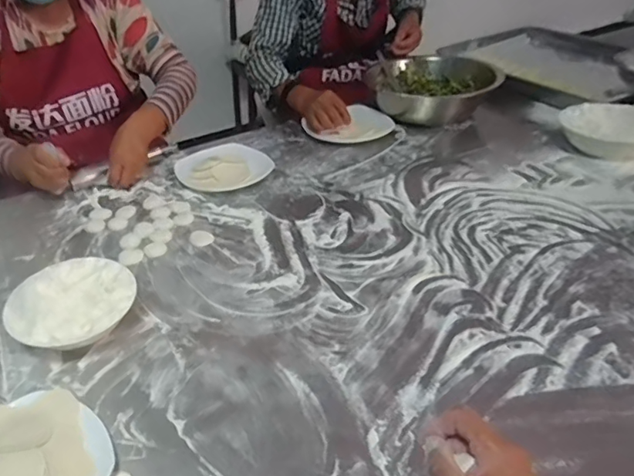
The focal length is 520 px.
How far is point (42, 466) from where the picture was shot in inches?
18.56

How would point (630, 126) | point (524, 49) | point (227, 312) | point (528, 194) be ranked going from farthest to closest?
point (524, 49) → point (630, 126) → point (528, 194) → point (227, 312)

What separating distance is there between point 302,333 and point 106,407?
265mm

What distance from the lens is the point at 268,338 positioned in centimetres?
67.3

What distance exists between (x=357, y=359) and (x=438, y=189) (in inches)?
18.17

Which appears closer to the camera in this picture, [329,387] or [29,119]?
[329,387]

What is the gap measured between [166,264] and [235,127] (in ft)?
6.453

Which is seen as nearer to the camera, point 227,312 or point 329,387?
point 329,387

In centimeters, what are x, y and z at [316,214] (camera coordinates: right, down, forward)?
(-0.9, -3.9, 93.7)

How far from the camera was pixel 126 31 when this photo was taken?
1149 mm

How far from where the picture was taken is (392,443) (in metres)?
0.555

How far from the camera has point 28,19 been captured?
1.045 m

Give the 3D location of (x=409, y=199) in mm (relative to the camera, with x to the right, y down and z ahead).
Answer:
(153, -64, 985)

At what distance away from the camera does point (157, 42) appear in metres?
1.163

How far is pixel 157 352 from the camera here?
2.099 ft

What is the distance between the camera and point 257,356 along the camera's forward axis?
2.114ft

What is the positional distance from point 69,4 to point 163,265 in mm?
688

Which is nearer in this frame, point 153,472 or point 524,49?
point 153,472

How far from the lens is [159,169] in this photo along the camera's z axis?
1.090 m

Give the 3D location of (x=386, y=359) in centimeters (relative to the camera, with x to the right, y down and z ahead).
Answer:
(7.8, 15.0, 65.4)

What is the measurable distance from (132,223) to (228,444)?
0.487 meters

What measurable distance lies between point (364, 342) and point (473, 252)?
0.269 m

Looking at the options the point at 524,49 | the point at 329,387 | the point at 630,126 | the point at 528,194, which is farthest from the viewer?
the point at 524,49
